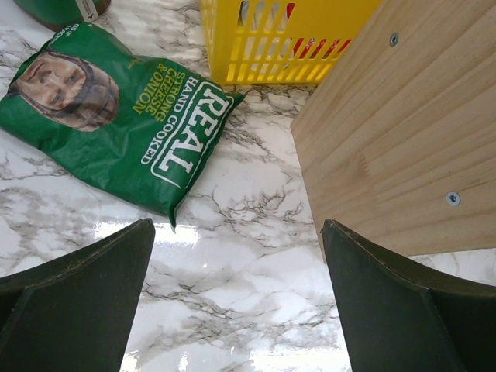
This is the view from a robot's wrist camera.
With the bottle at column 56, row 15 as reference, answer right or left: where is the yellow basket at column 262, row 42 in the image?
Right
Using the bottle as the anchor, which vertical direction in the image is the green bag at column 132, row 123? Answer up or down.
Down
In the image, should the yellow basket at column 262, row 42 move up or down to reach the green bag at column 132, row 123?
Down
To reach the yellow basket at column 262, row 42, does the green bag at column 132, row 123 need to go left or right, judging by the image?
Right
